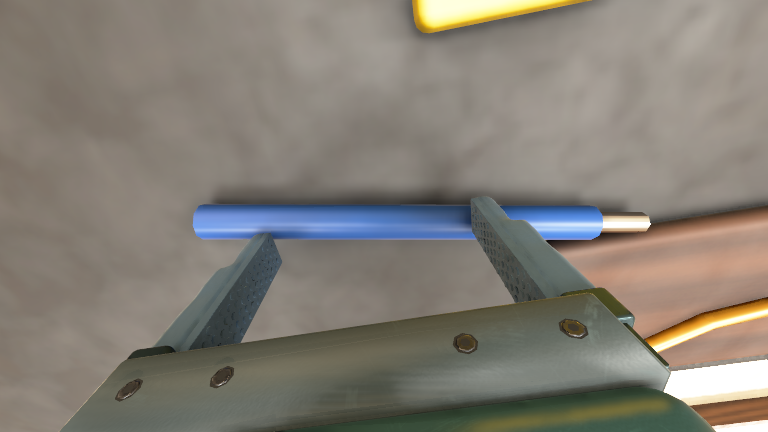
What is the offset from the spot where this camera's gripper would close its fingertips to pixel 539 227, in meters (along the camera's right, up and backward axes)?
(0.091, 0.002, -0.001)

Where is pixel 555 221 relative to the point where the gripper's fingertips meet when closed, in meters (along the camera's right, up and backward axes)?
(0.100, 0.005, -0.001)

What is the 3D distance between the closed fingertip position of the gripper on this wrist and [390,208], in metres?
0.016

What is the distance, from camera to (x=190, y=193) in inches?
6.38

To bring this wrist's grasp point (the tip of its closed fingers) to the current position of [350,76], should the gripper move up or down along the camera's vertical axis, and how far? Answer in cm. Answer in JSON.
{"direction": "up", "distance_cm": 7.6}

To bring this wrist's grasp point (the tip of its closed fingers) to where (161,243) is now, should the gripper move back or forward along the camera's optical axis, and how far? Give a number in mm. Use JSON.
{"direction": "forward", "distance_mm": 24}

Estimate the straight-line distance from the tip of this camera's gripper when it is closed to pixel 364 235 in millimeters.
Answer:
5

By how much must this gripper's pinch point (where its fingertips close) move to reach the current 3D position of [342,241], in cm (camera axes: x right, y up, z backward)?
(-2.0, -0.8, -2.6)

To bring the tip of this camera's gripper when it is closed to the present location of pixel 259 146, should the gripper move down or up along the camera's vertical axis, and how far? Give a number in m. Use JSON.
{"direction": "up", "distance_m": 0.046}

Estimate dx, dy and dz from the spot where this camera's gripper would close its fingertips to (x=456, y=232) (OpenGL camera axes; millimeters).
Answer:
(46, -1, -2)

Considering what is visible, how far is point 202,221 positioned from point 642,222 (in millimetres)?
241

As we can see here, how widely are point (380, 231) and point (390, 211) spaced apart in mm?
12

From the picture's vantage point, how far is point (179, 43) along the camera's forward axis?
13.0 centimetres

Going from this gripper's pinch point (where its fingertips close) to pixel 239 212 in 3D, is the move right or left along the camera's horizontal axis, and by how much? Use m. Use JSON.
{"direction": "left", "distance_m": 0.071}

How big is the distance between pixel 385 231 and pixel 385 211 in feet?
0.036

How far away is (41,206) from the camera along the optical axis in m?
0.164

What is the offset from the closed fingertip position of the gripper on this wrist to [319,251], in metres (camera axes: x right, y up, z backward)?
(-0.035, -0.014, -0.028)

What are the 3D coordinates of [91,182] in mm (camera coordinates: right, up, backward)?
(-163, 19, -158)

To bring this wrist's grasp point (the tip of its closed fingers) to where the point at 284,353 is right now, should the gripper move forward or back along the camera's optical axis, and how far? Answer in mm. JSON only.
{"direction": "back", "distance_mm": 91}

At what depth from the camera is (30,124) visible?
5.68 inches
